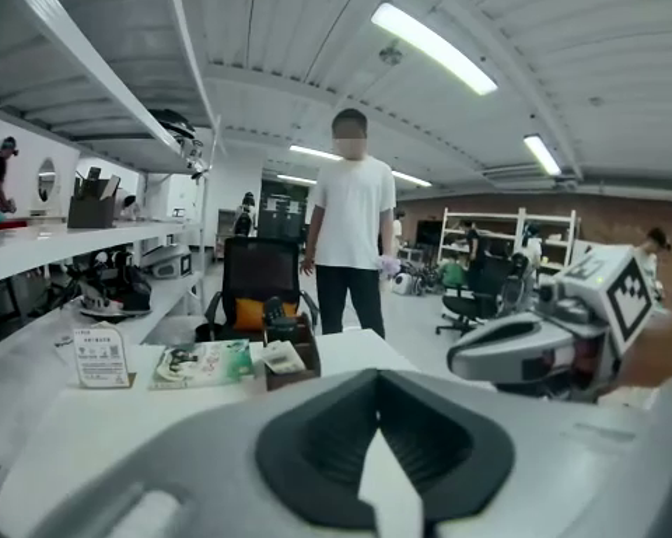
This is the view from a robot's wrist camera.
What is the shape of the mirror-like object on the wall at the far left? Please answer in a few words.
An upright oval.
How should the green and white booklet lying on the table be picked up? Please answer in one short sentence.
Grip it gently by one edge and lift it slowly so that it does not bend or crease.
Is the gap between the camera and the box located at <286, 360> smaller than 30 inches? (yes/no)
yes
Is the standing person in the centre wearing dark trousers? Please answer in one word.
Yes
